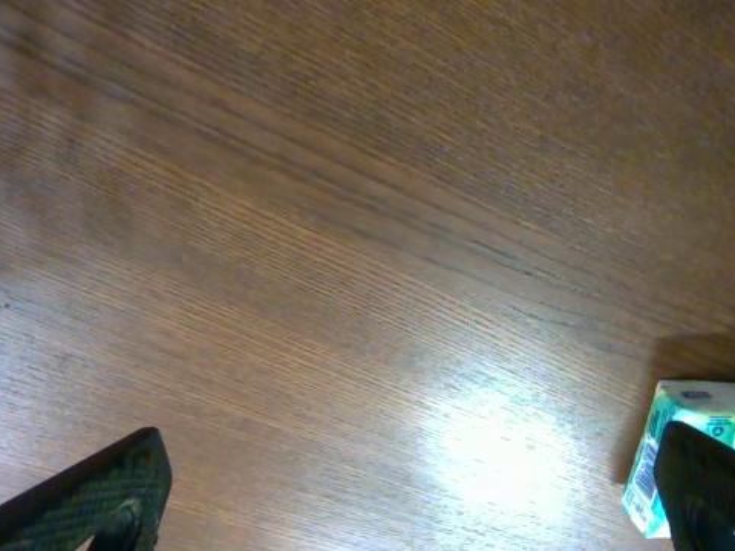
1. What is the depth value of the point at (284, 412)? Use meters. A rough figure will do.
0.23 m.
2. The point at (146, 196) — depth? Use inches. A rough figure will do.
7 in.
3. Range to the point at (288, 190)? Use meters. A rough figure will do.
0.19 m.
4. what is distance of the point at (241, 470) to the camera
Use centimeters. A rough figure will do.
24 cm.
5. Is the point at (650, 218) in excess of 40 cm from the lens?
No.
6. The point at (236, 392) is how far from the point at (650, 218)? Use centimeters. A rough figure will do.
19 cm.
